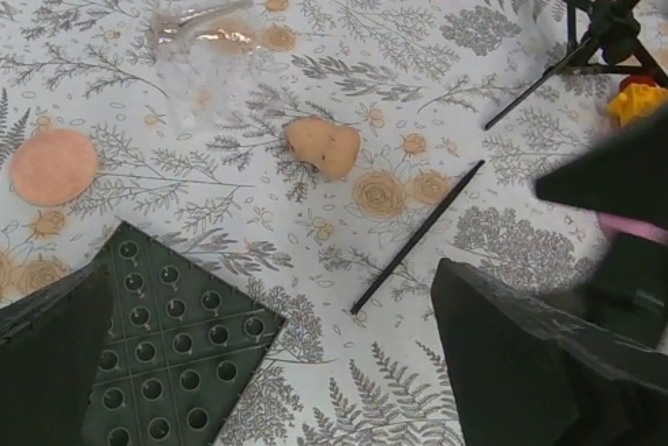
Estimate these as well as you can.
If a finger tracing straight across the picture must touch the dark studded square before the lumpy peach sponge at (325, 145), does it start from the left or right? Left.
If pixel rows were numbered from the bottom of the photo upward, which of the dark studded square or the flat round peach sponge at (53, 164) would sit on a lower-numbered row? The dark studded square.
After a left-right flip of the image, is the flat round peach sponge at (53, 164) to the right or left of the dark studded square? Right.
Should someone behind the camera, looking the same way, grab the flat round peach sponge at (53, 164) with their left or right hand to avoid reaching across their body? Left.
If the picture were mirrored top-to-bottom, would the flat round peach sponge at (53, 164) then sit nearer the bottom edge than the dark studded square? Yes.
